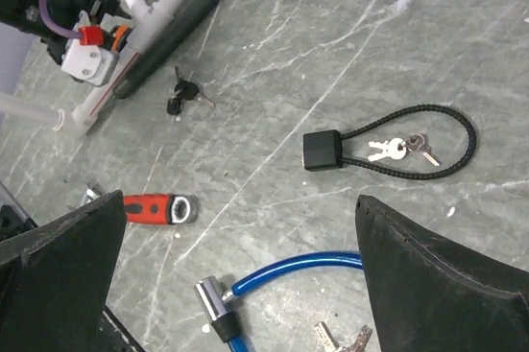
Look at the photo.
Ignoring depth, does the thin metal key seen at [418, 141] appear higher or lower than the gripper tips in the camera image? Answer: higher
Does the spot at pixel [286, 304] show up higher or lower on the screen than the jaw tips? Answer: lower
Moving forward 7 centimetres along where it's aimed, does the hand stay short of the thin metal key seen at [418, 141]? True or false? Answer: true
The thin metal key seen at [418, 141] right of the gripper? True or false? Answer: true
